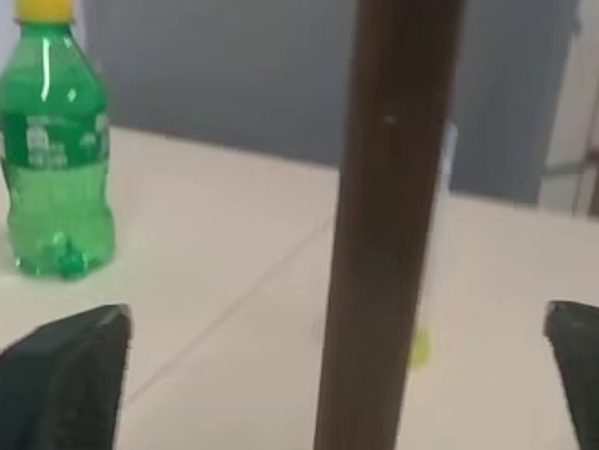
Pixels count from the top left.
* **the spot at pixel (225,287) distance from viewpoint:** 41 centimeters
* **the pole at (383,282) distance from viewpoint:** 8 centimeters
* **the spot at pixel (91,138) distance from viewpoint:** 39 centimeters
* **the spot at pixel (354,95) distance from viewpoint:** 8 centimeters
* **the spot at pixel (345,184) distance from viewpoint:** 8 centimeters
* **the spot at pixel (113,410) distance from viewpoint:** 9 centimeters
